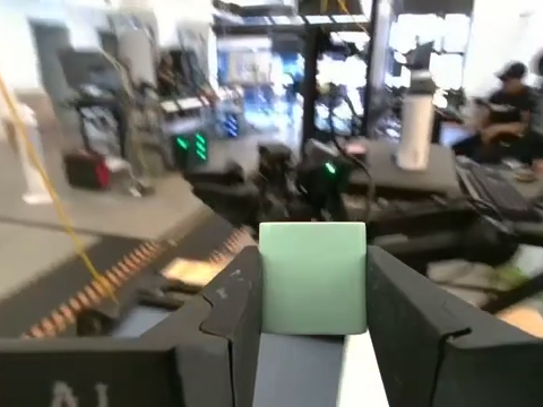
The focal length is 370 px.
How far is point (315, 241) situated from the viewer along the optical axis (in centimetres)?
10.2

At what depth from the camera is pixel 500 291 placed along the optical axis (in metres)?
0.499

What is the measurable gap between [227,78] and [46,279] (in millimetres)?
3489

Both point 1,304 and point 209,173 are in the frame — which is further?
point 1,304

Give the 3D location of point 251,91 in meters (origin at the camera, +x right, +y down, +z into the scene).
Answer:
(-0.271, -1.553, 5.083)

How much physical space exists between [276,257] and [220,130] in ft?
16.825

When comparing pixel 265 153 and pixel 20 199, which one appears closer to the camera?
pixel 265 153

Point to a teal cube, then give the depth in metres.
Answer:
(311, 277), 0.100 metres

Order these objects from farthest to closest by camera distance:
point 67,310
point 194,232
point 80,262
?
point 194,232 > point 80,262 > point 67,310

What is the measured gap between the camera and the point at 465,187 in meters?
0.985

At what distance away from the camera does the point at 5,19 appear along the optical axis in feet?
12.283

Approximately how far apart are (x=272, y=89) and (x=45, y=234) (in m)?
3.431

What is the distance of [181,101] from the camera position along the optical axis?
4.647 metres

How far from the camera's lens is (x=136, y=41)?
411.3 cm

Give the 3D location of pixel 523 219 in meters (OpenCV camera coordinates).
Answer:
(0.589, 0.038, 0.840)

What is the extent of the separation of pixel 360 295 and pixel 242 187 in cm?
35.7

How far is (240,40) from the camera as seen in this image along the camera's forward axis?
15.874ft

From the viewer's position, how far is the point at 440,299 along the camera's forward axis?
0.072 metres
